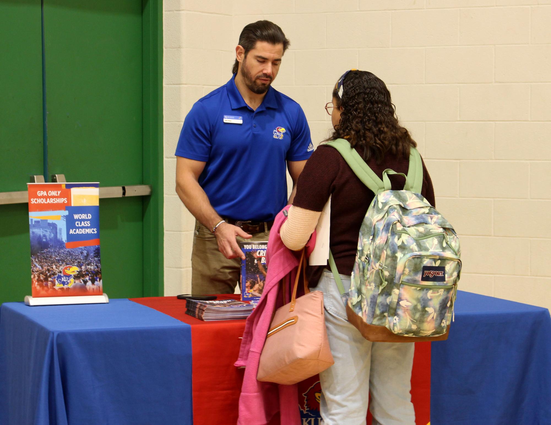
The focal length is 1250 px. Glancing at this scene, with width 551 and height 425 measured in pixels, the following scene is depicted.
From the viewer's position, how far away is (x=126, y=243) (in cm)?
762

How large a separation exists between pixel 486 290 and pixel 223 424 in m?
3.69

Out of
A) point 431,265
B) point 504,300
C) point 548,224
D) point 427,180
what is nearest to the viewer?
point 431,265

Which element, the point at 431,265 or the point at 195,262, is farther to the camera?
the point at 195,262

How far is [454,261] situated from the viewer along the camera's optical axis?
10.9ft

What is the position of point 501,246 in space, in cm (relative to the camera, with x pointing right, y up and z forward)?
(132, -20, 728)

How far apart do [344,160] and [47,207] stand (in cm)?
120

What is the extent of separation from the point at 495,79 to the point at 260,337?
382 cm

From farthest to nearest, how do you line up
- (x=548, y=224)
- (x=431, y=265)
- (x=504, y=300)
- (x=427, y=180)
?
(x=548, y=224)
(x=504, y=300)
(x=427, y=180)
(x=431, y=265)

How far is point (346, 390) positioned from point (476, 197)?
153 inches

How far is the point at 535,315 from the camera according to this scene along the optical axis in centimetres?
450

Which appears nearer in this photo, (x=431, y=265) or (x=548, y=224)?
(x=431, y=265)

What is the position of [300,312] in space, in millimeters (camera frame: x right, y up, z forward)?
(71, -288, 3607)

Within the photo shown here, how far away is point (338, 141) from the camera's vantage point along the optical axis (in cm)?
360

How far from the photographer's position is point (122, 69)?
24.5 feet

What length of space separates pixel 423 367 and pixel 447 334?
0.86 metres

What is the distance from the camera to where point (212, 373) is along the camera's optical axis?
3965mm

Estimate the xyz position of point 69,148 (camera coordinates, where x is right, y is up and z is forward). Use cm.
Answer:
(-114, 35, 689)

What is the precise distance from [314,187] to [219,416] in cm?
90

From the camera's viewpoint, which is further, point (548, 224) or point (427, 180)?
point (548, 224)

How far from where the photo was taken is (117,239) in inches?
296

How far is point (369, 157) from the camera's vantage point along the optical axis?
3.58 m

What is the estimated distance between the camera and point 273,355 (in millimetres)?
3609
